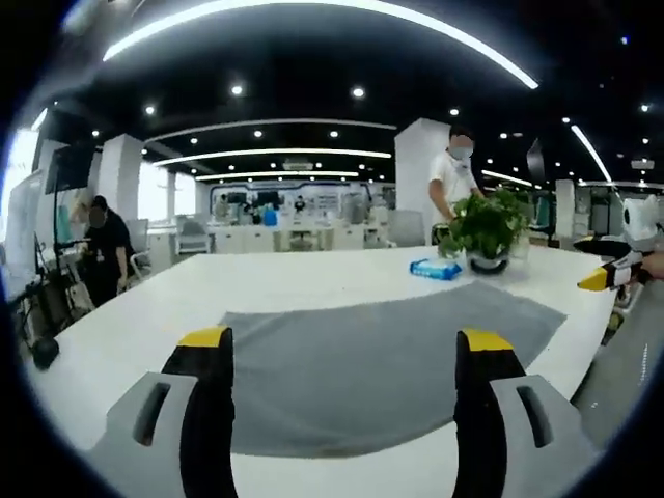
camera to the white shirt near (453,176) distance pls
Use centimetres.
159.7 centimetres
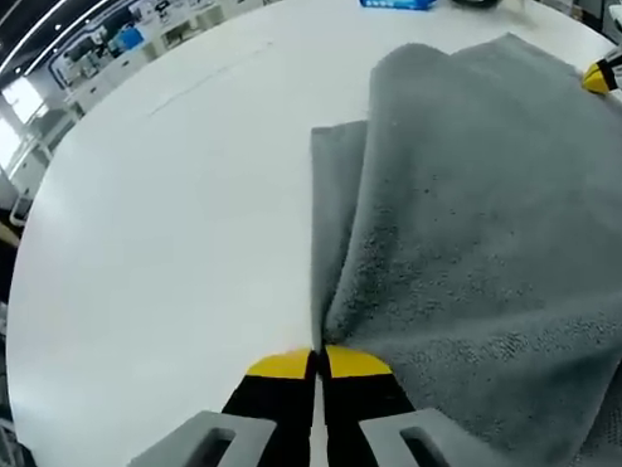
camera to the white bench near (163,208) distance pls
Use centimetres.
21.1 centimetres
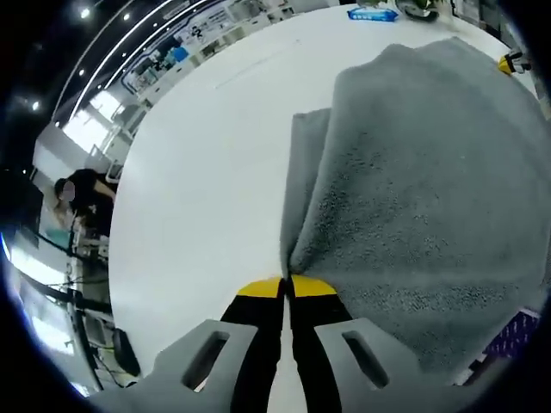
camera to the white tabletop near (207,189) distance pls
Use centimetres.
20.7 centimetres
